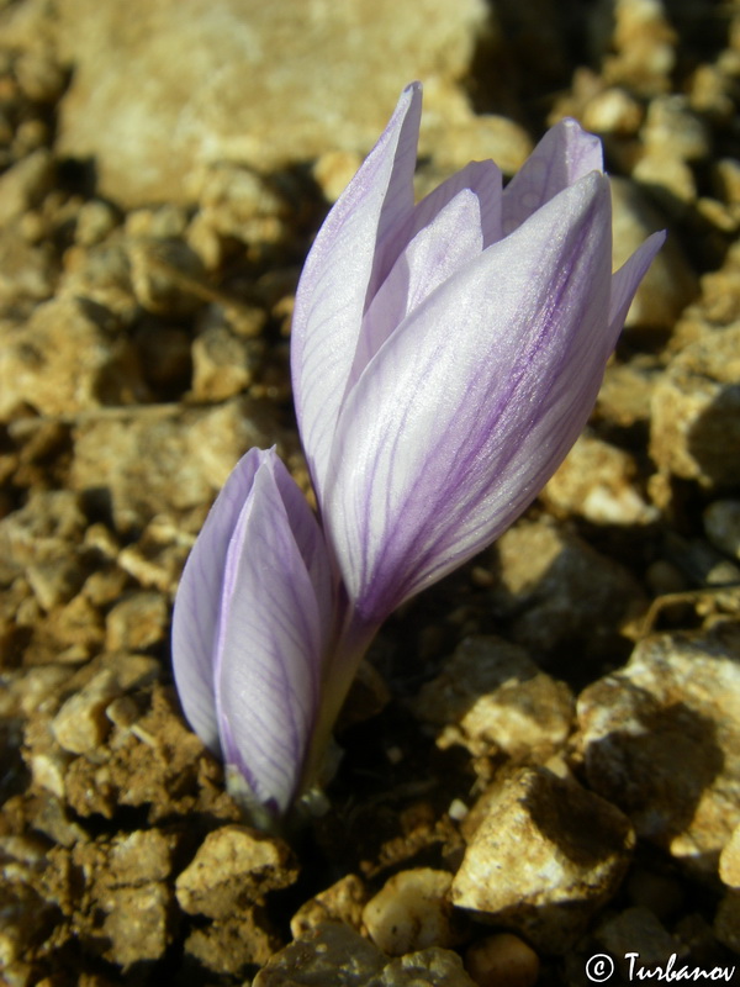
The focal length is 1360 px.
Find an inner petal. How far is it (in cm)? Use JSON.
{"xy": [422, 273], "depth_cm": 11.3}
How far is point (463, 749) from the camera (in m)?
0.140
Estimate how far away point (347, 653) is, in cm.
12.9
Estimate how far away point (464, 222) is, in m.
0.110
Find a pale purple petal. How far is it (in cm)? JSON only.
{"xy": [472, 404], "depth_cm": 10.5}
